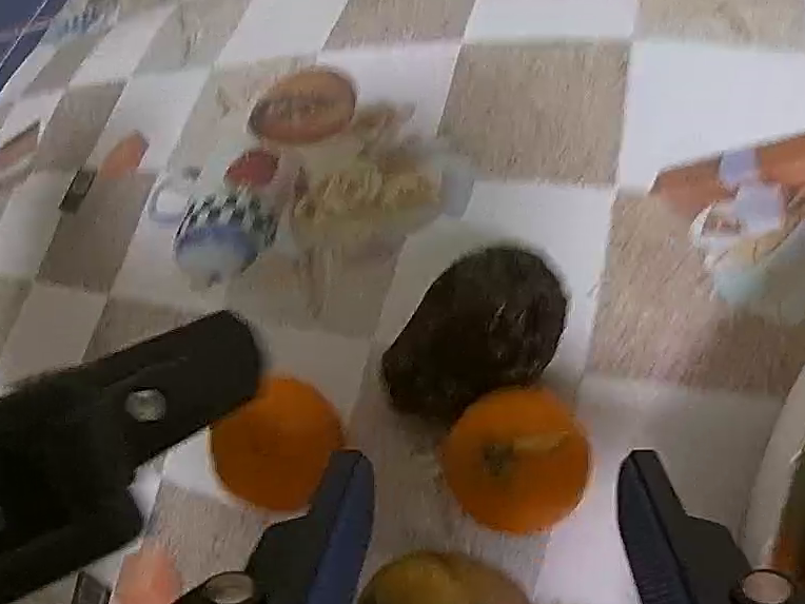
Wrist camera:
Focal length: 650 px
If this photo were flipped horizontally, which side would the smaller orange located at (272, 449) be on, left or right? Right
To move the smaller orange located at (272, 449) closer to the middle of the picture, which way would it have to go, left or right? Right
